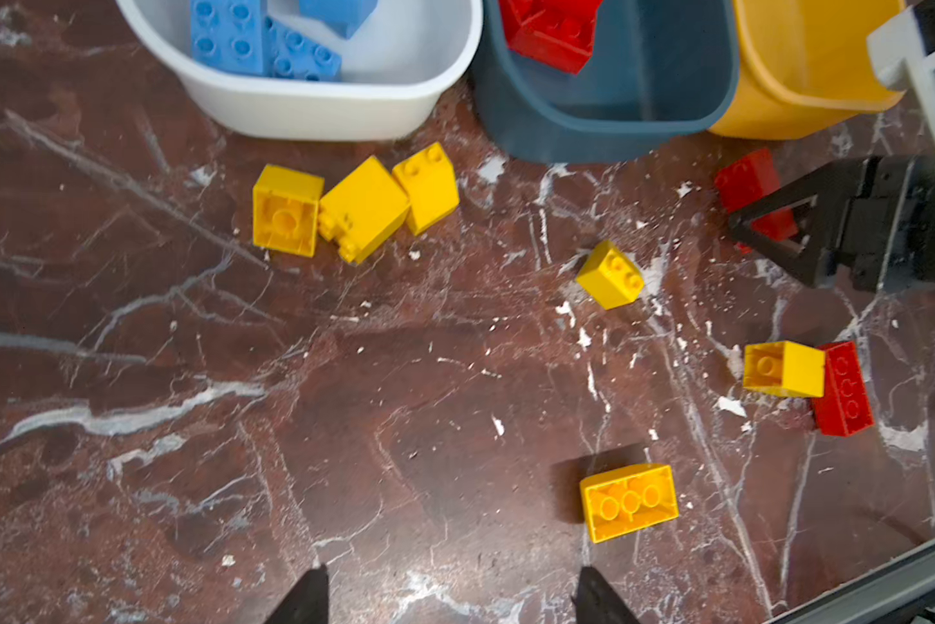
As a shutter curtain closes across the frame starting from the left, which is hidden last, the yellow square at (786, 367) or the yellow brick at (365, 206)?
the yellow square

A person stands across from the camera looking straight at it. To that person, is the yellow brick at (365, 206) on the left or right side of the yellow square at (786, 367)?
right

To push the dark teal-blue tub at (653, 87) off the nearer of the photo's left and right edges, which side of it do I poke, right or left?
left

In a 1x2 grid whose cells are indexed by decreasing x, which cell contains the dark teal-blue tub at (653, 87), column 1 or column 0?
column 0

